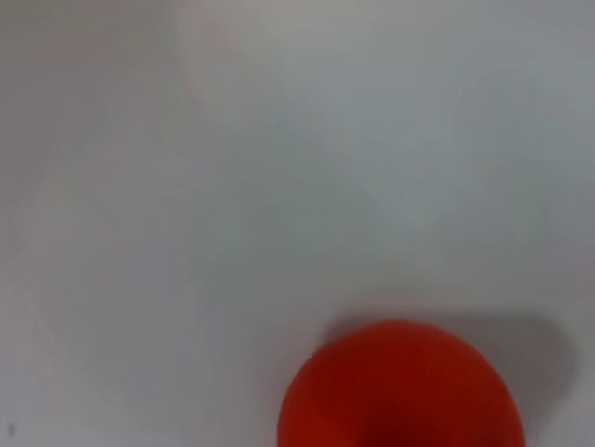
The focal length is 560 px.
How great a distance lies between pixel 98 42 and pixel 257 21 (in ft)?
0.21

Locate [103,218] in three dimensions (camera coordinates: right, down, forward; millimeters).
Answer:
(-78, -2, 220)

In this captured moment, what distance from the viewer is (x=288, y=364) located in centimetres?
22.0

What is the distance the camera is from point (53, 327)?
21.6 centimetres

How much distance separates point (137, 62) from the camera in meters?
0.22

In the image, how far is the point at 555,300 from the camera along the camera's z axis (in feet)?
0.75

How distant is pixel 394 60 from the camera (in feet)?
0.75

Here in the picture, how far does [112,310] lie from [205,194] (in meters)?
0.06

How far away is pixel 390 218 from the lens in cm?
22.6

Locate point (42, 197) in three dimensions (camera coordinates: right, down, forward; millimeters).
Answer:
(-101, -10, 219)

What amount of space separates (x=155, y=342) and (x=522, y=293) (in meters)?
0.15

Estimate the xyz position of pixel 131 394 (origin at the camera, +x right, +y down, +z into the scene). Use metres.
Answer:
(-0.066, 0.065, 0.216)

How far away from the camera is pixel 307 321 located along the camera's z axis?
222 millimetres

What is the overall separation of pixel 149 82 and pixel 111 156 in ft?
0.11

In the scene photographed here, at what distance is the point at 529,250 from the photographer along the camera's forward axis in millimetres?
228

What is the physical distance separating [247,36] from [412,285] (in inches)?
4.70

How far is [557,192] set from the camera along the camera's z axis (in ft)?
0.76

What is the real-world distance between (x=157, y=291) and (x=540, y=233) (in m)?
0.15
